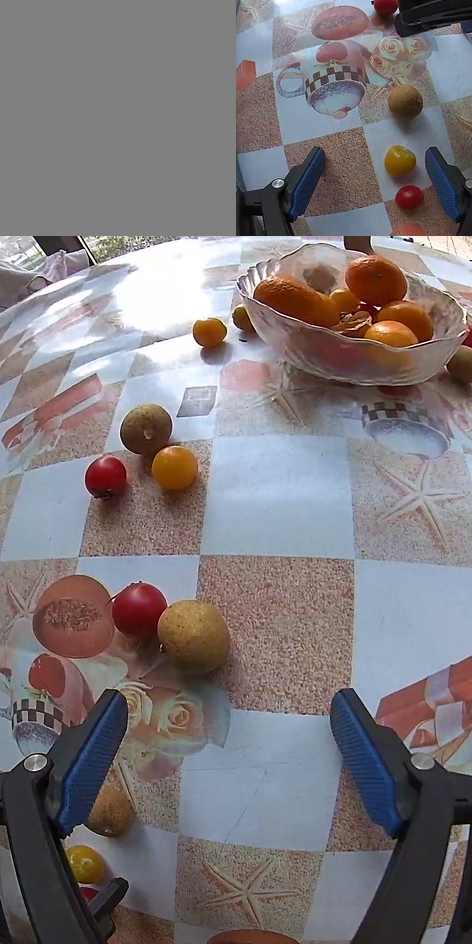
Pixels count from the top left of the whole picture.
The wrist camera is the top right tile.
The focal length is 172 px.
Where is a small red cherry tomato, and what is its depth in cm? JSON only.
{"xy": [408, 197], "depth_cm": 10.5}
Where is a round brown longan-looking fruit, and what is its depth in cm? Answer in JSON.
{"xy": [405, 101], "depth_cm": 11.3}
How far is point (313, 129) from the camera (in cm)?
12.4
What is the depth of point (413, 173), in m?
0.12
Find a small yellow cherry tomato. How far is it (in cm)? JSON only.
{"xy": [399, 160], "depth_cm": 10.8}
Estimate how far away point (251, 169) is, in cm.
11.1
